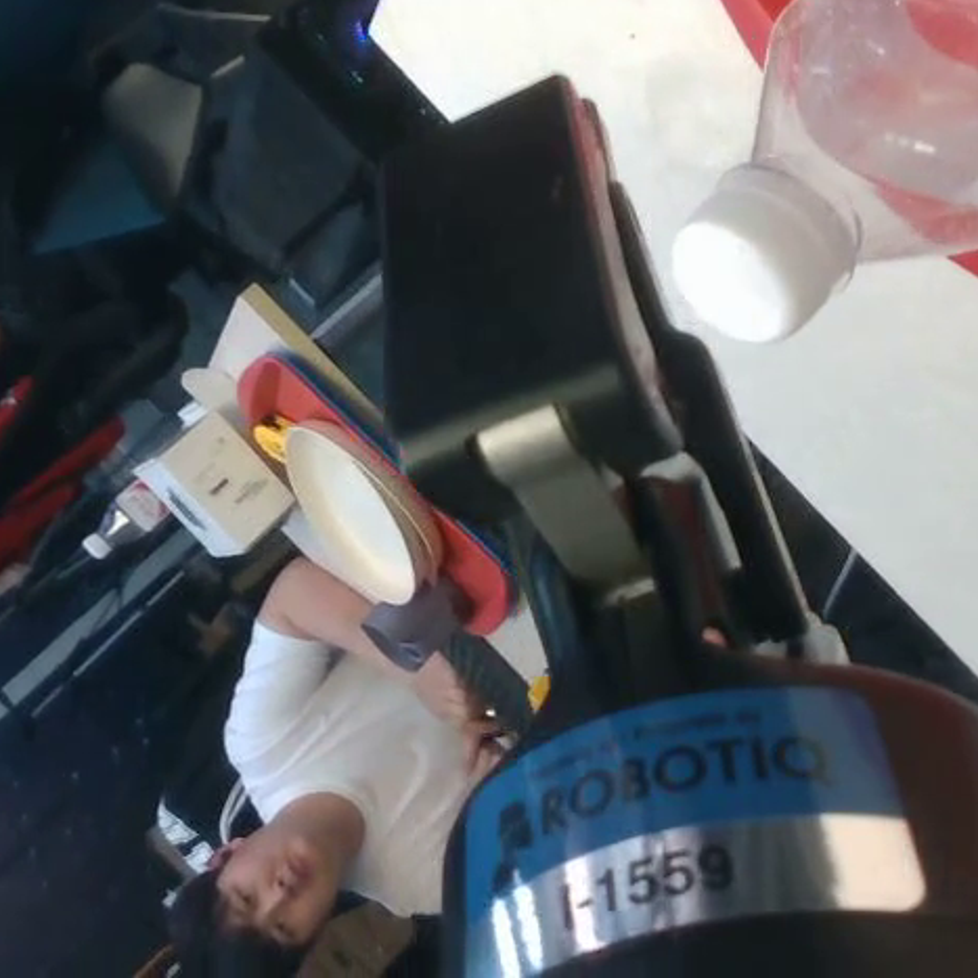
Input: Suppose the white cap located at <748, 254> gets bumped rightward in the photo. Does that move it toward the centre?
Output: no
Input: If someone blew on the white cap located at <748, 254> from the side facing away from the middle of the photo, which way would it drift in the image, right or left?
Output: left
